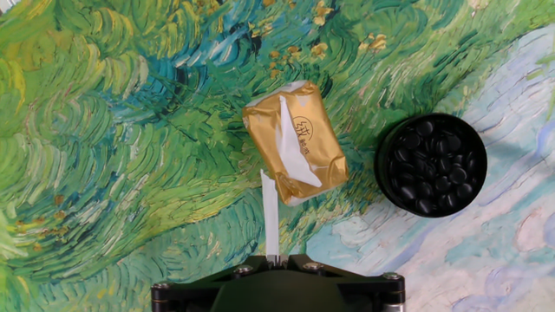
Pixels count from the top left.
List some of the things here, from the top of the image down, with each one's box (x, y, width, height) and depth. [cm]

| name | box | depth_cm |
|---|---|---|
| gold tissue pack | [243, 81, 106, 125] | 44.4 |
| black round bowl | [375, 114, 112, 104] | 48.1 |
| black stone | [416, 121, 18, 16] | 48.2 |
| black stone | [403, 133, 18, 16] | 48.0 |
| black stone | [447, 136, 14, 16] | 48.7 |
| black stone | [436, 139, 13, 17] | 48.5 |
| black stone | [395, 147, 15, 15] | 47.9 |
| black stone | [437, 157, 15, 17] | 48.3 |
| black stone | [424, 164, 12, 15] | 48.1 |
| black stone | [449, 166, 18, 19] | 48.4 |
| black stone | [398, 172, 17, 13] | 47.9 |
| black stone | [435, 176, 16, 16] | 48.5 |
| black stone | [416, 182, 18, 16] | 48.3 |
| black stone | [457, 184, 16, 15] | 48.6 |
| black stone | [400, 186, 16, 15] | 48.5 |
| black stone | [447, 192, 12, 17] | 48.7 |
| black stone | [416, 199, 18, 15] | 48.7 |

